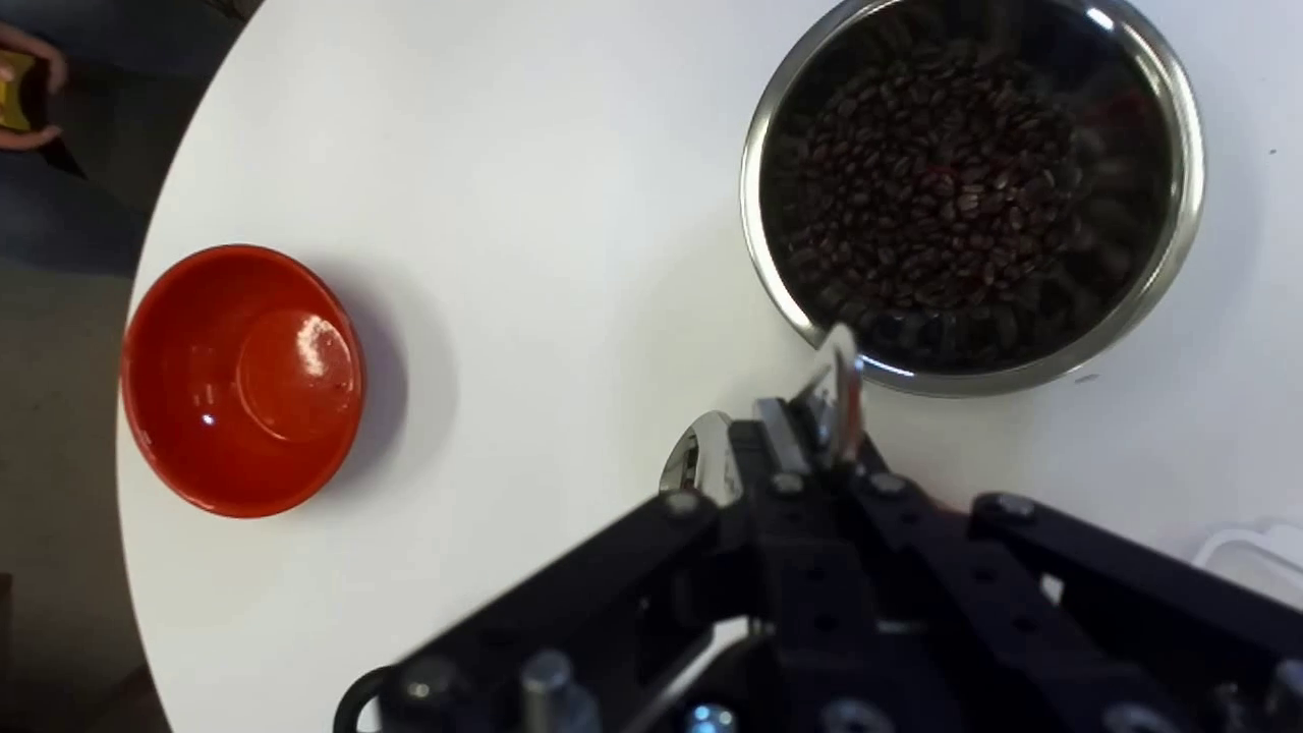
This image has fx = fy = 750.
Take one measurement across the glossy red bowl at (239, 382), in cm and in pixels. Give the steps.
True size ≈ 16.0 cm
Opposite edges: (242, 245), (242, 517)
Size in pixels = 517 - 245 = 272 px
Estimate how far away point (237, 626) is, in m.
0.52
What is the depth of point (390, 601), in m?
0.50
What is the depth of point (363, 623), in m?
0.51
